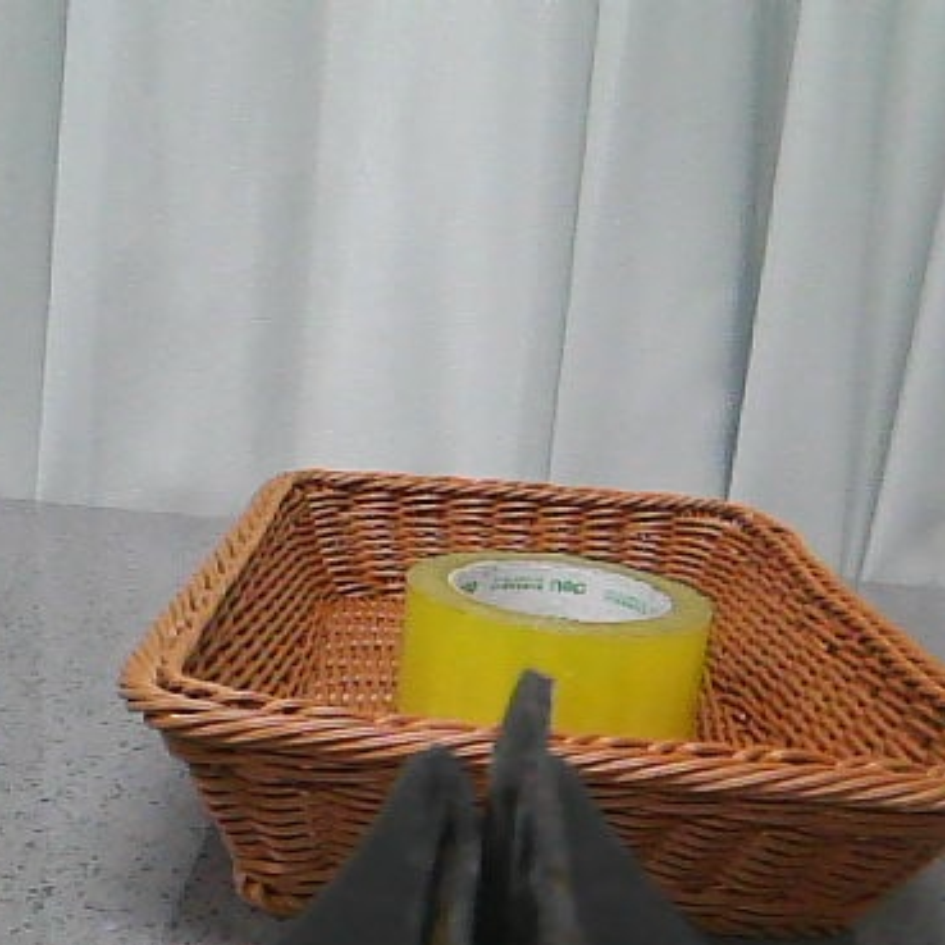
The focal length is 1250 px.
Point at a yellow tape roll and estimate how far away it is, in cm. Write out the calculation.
Pixel: (618, 633)
Edges: (405, 628), (703, 655)
Size in the image = √((703 - 405)² + (655 - 628)²) = 299 px
Physical size ≈ 10.3 cm
Distance = focal length × physical size / size in the image = 1250 × 10.3 / 299 = 43.1 cm
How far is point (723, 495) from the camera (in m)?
0.80
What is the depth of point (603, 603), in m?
0.47
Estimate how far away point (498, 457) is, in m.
0.79
